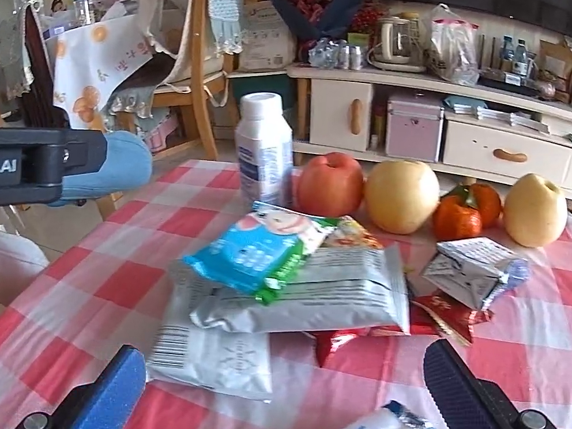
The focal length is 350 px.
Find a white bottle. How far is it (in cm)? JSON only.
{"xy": [263, 149], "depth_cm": 34.4}
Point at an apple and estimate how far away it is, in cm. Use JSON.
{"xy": [330, 183], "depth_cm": 35.2}
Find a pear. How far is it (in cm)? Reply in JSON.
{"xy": [402, 195], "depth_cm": 32.7}
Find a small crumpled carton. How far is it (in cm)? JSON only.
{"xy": [474, 270], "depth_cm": 21.7}
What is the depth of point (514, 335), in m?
0.242
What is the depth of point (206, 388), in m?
0.207
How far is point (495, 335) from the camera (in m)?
0.246
